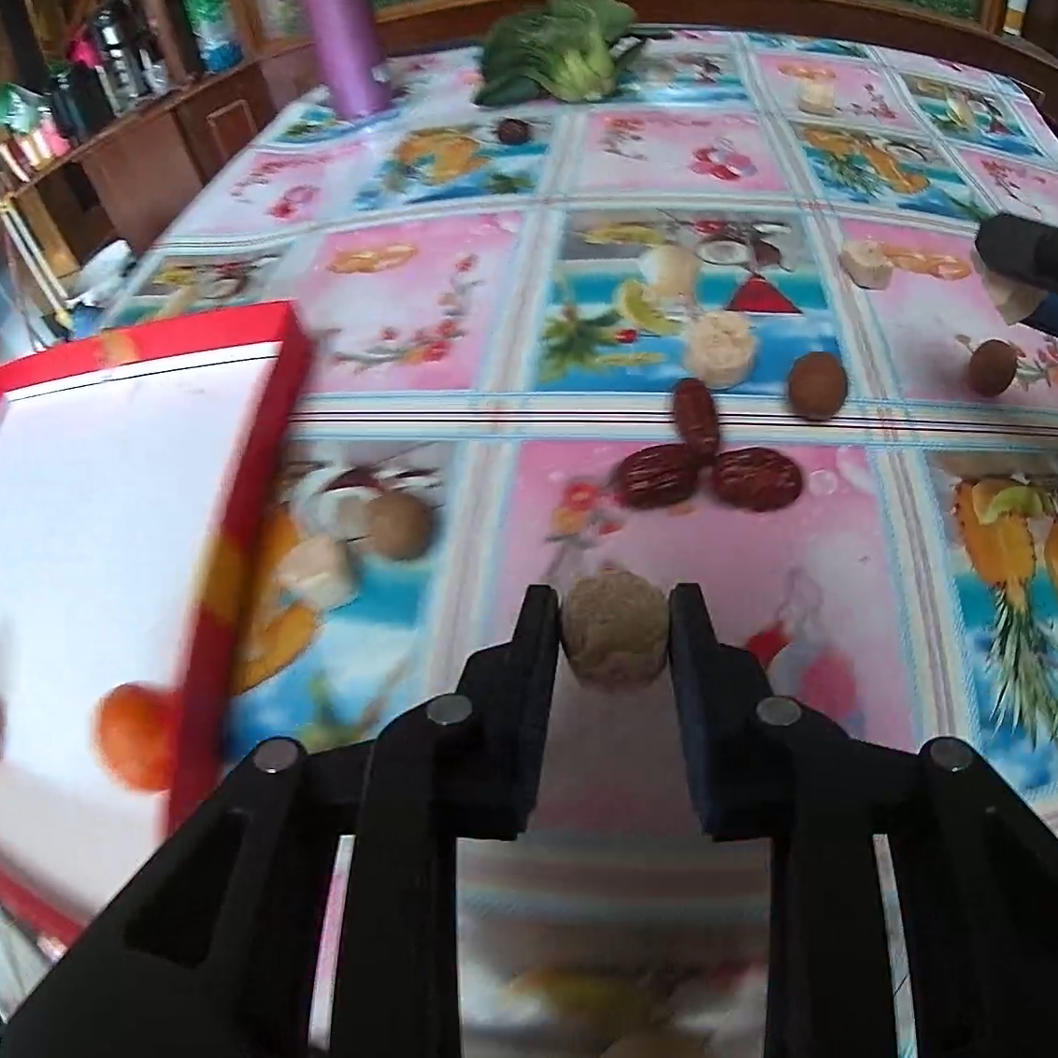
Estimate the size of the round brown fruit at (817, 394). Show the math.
True size ~ 2.4 cm
Edges: (817, 351), (817, 421)
Apparent size = 421 - 351 = 70 px
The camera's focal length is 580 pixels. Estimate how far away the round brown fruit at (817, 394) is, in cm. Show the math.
Depth = focal length * true size / apparent size = 580 * 2.4 / 70 = 19.9 cm
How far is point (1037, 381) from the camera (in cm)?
20.7
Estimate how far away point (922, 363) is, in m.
0.214
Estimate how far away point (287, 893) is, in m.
0.042
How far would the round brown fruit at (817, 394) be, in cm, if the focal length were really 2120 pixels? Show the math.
Depth = focal length * true size / apparent size = 2120 * 2.4 / 70 = 72.7 cm
